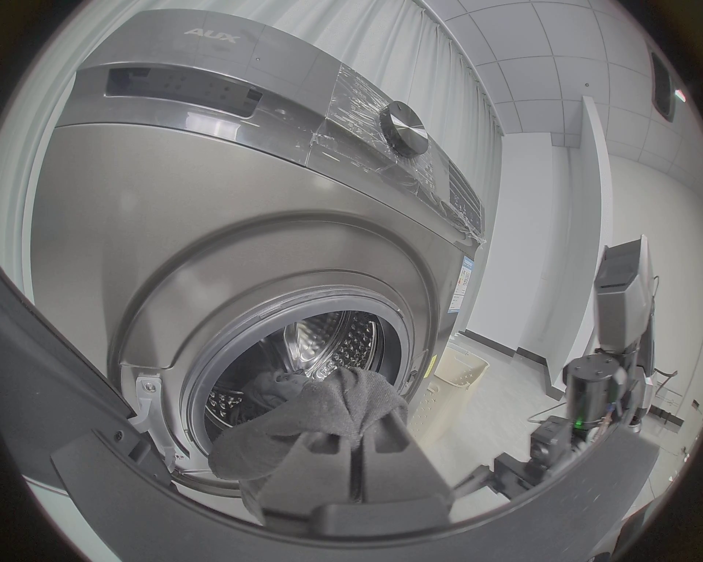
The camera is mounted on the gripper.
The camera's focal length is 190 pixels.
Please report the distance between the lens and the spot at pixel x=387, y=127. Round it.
6 inches
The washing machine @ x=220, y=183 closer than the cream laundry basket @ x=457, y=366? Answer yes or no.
Yes
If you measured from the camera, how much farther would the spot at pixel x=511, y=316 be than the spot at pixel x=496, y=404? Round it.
35 inches
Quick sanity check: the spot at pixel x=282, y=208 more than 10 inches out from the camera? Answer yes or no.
No
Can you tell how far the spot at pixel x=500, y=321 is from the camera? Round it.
73 inches
